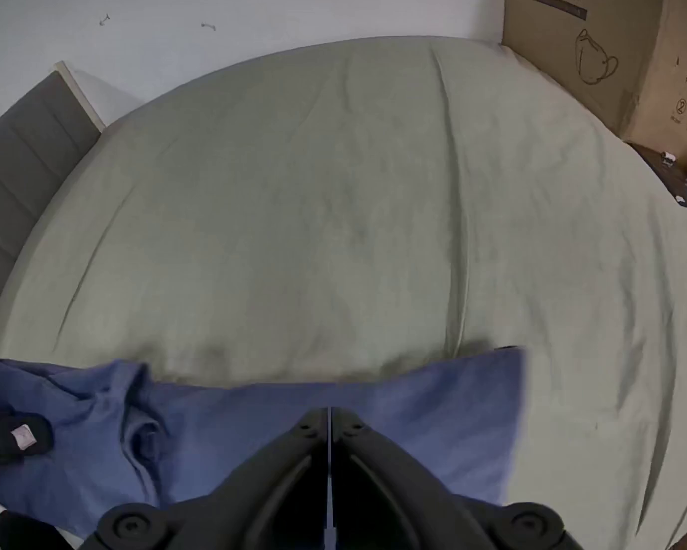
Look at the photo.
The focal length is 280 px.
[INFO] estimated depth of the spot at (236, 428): 170 millimetres.
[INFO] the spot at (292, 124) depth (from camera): 387 millimetres.
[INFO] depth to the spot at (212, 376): 202 millimetres.
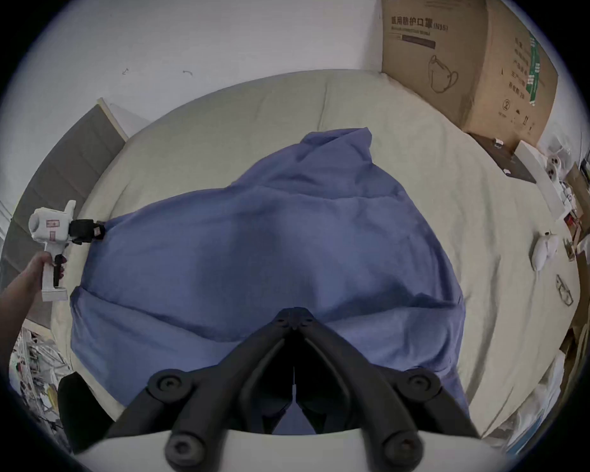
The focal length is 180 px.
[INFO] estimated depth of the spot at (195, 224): 220 millimetres.
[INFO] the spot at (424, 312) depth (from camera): 137 millimetres.
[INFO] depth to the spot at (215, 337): 167 millimetres.
